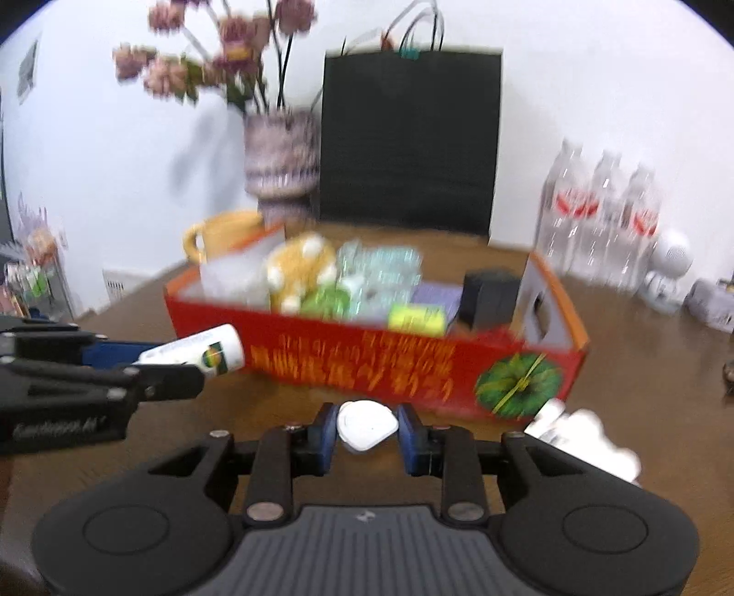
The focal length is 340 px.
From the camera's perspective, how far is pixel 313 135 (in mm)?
487

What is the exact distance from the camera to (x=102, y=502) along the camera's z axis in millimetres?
46

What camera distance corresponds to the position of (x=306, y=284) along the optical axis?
0.327 m

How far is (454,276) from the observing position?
1.349 ft

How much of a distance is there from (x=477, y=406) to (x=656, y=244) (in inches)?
18.60

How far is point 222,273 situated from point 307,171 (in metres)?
0.318

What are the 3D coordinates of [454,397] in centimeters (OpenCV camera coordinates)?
(6.0, 4.6, 22.9)

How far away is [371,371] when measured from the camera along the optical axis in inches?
9.26

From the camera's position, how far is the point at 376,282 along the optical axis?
0.348m

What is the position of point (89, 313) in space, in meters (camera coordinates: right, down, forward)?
(-1.208, -0.072, 1.111)

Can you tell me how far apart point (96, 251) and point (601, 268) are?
1495 millimetres

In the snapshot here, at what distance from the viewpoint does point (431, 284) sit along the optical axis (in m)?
0.415

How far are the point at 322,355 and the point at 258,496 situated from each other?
0.587 ft

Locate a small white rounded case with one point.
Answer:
[367, 424]

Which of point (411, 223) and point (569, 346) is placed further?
point (411, 223)

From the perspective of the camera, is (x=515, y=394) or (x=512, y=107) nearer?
(x=515, y=394)

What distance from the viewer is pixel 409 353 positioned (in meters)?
0.218

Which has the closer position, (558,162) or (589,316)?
(589,316)

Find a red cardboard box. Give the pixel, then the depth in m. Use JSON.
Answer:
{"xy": [367, 357], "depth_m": 0.229}
